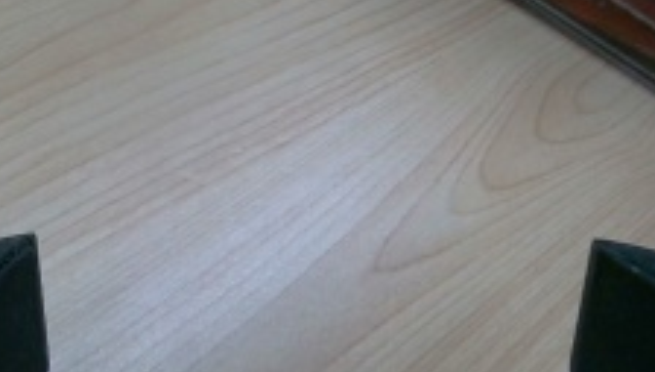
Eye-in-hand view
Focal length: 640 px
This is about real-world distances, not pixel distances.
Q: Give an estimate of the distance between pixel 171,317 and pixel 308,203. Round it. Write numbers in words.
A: five centimetres
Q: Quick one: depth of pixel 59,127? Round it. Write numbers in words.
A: seventeen centimetres
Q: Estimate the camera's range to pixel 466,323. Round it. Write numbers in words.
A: sixteen centimetres
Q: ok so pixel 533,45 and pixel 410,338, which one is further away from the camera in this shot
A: pixel 533,45
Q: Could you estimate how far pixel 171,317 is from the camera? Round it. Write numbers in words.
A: fourteen centimetres
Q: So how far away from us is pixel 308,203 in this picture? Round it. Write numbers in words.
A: seventeen centimetres
